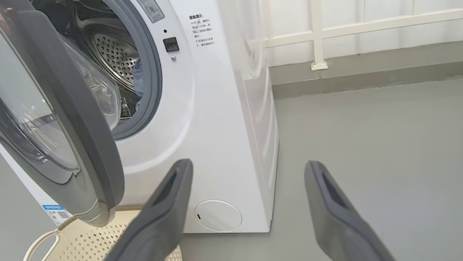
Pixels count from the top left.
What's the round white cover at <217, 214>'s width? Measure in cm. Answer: ~10.3 centimetres
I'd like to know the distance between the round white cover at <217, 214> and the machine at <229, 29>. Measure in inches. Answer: ~15.1 inches
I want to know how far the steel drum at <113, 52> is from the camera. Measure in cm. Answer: ~79.9 centimetres
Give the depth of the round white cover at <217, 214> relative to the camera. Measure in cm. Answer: ~60.7 centimetres
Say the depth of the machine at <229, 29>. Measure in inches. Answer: ~17.2 inches
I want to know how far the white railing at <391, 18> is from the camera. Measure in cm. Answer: ~112.7 centimetres
